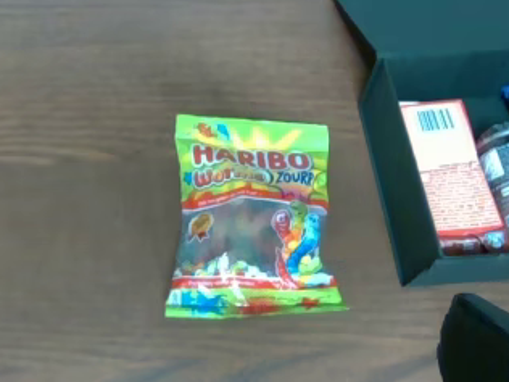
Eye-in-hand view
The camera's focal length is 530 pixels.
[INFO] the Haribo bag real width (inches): 4.8
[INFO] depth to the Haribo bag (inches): 16.3
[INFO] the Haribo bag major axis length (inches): 6.8
